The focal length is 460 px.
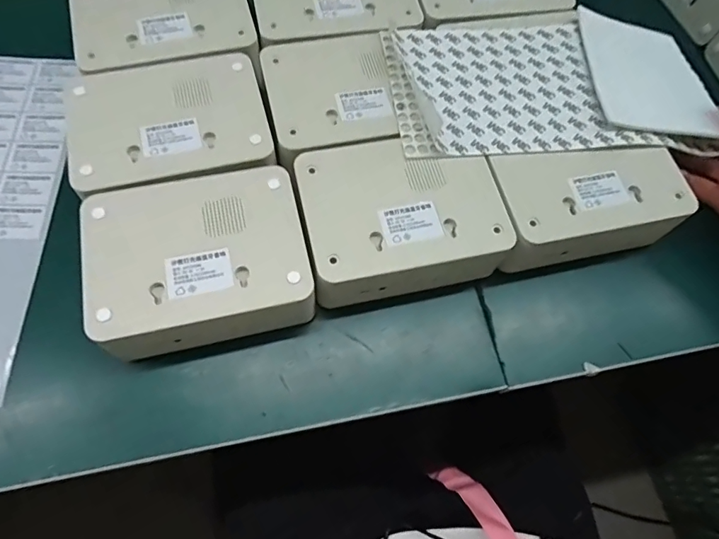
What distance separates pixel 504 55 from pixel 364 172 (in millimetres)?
161

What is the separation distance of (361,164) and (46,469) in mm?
289

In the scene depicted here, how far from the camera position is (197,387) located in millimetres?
322

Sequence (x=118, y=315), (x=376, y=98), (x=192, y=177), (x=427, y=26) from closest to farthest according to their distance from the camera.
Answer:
1. (x=118, y=315)
2. (x=192, y=177)
3. (x=376, y=98)
4. (x=427, y=26)

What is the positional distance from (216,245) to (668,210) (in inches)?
12.55

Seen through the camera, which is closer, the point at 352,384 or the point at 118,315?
the point at 118,315

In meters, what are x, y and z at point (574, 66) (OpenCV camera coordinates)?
(0.172, -0.163, 0.377)

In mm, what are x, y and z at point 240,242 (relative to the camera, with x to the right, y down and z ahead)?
(-79, -17, 303)

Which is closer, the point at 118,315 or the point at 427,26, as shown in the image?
the point at 118,315

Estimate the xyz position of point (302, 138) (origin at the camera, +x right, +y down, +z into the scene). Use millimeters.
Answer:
(-42, -95, 337)

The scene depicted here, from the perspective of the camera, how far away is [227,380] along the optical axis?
0.325m

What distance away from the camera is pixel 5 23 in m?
0.490

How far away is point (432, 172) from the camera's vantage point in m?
0.334

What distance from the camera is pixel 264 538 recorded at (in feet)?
1.347

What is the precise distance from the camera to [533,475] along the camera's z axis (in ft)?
1.670

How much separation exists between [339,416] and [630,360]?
219 mm

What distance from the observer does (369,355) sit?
1.099 ft

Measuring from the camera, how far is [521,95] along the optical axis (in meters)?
0.364

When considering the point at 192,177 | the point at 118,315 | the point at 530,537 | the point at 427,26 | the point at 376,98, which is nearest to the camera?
the point at 118,315

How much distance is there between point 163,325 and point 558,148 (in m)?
0.303

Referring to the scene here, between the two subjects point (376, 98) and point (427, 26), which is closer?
point (376, 98)

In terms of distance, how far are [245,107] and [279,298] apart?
0.151 meters

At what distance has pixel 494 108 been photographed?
358mm
